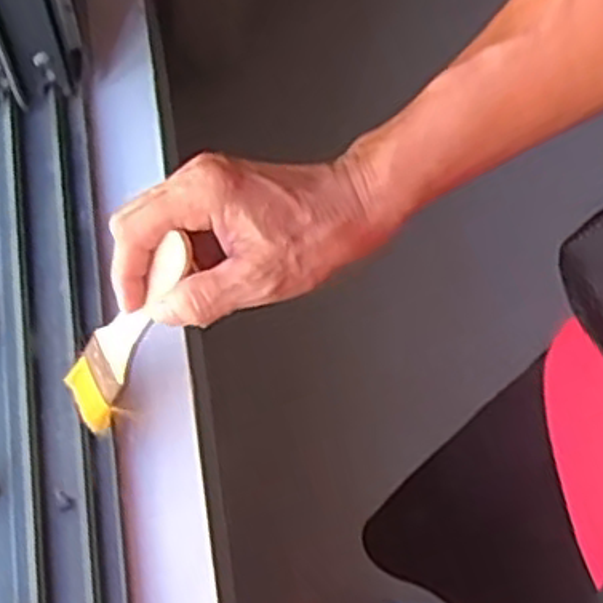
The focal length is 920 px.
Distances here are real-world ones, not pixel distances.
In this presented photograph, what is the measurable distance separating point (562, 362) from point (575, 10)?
0.194 metres

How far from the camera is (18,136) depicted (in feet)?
2.231

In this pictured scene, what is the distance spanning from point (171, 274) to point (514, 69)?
19.5cm

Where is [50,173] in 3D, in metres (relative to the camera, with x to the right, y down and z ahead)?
(-0.177, -0.088, 0.656)

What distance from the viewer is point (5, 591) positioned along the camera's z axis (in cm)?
54.1

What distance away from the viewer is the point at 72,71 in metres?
0.678

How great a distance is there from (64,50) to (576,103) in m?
0.377

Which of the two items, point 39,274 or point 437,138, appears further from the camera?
point 39,274

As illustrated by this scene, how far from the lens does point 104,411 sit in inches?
21.20

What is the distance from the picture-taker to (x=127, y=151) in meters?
0.704

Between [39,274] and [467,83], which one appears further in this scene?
[39,274]

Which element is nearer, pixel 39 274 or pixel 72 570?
pixel 72 570

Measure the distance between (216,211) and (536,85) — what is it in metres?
0.165

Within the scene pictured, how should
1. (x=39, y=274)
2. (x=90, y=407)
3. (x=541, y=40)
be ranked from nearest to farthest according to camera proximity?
(x=541, y=40) < (x=90, y=407) < (x=39, y=274)

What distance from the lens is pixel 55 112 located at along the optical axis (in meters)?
0.676

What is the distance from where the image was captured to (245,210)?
46.5cm

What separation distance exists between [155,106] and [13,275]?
18.5 centimetres

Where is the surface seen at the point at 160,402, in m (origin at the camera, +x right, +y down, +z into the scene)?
(-0.092, 0.066, 0.594)

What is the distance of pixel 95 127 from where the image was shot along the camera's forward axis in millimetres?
691

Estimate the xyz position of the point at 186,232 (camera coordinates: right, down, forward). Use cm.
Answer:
(-5.9, -3.4, 47.5)

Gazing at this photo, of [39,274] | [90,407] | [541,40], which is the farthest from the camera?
[39,274]

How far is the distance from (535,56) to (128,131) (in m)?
0.351

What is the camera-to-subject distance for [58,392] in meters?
0.592
